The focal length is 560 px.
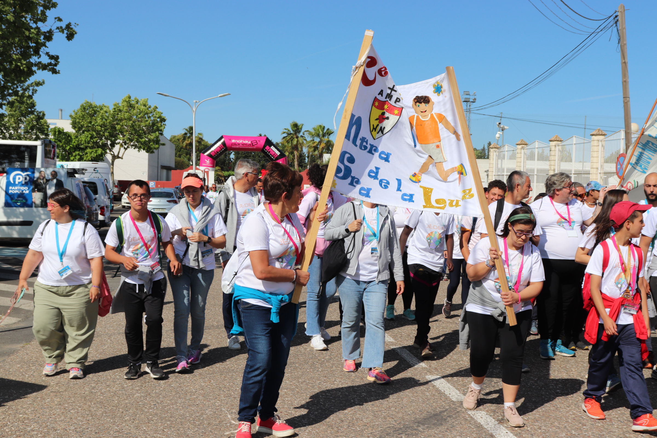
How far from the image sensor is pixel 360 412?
4359mm

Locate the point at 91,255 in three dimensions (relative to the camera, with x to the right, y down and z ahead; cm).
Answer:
(-215, 33, 510)

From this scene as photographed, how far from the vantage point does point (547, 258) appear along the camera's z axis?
6.04 metres

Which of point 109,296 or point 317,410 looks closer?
point 317,410

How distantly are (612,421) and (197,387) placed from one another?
3.33 metres

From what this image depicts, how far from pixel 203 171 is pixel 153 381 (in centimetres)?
2429

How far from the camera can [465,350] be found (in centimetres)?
620

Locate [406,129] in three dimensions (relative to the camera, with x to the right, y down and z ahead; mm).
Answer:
(599, -690, 4352)

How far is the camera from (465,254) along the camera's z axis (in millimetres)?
6410

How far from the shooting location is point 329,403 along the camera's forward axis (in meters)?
4.54

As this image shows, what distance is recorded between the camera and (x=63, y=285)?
5078mm

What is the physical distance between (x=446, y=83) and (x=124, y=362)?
402cm

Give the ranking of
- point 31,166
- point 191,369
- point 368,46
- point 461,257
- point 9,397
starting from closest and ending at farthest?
point 368,46, point 9,397, point 191,369, point 461,257, point 31,166

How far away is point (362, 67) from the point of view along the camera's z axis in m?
3.92

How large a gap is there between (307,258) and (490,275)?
146 centimetres

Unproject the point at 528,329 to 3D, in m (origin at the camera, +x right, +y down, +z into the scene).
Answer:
(1.53, 0.85, 4.32)

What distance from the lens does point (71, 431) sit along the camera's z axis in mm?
3898

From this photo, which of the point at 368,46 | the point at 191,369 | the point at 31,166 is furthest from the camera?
the point at 31,166

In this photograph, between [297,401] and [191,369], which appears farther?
[191,369]

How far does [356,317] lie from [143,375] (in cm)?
203

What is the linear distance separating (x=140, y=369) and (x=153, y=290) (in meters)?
0.74

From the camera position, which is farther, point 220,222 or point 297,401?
point 220,222

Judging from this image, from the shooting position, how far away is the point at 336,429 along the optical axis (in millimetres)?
4008
